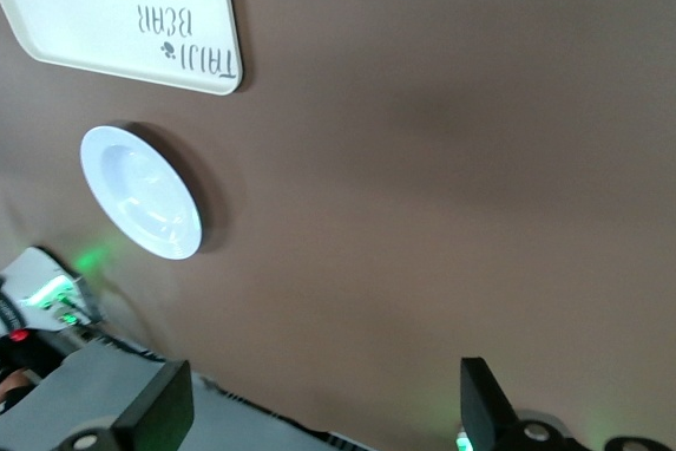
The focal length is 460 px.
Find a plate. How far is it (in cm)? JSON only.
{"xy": [144, 196], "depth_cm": 68.8}
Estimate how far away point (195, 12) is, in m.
0.467
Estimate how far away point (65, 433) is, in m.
1.114
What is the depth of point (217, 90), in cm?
49.9
